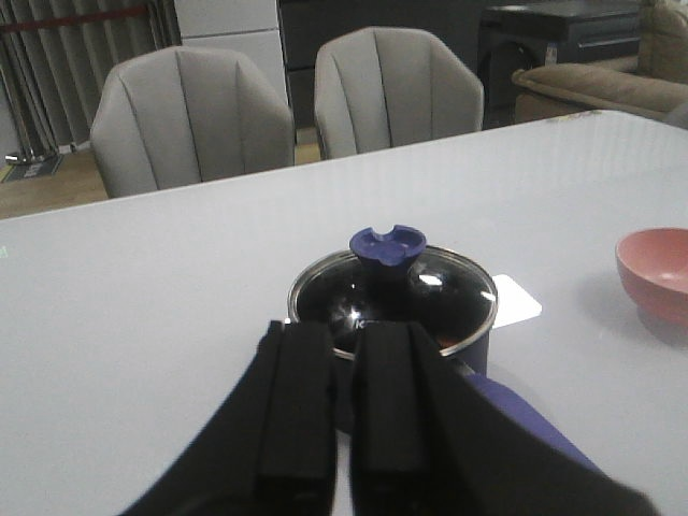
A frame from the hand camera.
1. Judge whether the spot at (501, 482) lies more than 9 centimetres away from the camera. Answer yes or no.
no
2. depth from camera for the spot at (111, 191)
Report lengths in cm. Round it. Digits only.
125
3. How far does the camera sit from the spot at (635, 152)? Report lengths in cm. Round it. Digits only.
92
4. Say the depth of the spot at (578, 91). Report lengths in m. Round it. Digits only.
1.73
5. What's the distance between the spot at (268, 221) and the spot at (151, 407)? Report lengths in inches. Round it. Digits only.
14
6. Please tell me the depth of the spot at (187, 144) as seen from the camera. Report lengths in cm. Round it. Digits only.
137
